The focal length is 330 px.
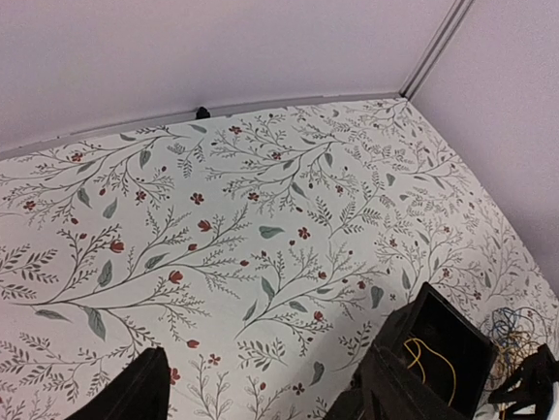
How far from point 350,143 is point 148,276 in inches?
15.90

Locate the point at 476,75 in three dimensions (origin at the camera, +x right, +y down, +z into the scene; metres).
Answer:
(0.464, -0.309, 0.636)

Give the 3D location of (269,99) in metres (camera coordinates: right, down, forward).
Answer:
(-0.017, -0.202, 0.582)

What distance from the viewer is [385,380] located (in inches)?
3.08

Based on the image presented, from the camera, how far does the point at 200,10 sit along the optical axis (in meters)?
0.363

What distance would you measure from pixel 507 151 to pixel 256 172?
59.0 cm

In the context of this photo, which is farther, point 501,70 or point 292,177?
point 501,70

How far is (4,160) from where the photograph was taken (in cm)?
33.1

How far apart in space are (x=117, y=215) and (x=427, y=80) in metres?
0.776

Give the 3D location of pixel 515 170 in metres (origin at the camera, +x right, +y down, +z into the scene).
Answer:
(0.545, -0.086, 0.625)

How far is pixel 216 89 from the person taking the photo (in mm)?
499

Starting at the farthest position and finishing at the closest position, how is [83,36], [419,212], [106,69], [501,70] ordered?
[501,70] > [419,212] > [106,69] > [83,36]

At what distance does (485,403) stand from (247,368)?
0.351 m

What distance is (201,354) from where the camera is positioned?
0.987 ft

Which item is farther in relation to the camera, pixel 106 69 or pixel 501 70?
pixel 501 70

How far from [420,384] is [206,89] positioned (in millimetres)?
503

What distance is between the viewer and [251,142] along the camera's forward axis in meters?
0.489

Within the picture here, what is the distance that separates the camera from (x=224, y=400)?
0.925 ft

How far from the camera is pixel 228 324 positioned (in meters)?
0.328

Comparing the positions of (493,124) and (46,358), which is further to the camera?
(493,124)

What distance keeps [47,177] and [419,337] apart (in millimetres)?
514

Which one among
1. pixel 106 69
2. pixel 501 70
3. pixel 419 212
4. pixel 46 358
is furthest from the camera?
pixel 501 70

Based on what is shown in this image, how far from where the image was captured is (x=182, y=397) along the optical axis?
0.271m
